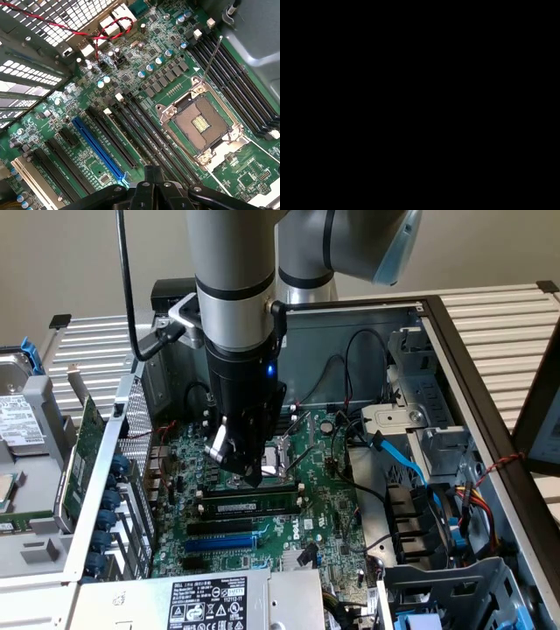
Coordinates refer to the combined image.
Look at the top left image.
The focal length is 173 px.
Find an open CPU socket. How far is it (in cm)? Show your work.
Location: (202, 124)
Edge pixels: (176, 144), (226, 104)
Apparent size = √((226 - 176)² + (144 - 104)²) = 64 px
True size ≈ 7.8 cm
Distance from the camera = focal length · true size / apparent size = 173 · 7.8 / 64 = 21.1 cm
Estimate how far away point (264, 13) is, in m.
0.156
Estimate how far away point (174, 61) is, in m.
0.212
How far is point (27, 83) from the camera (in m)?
0.155
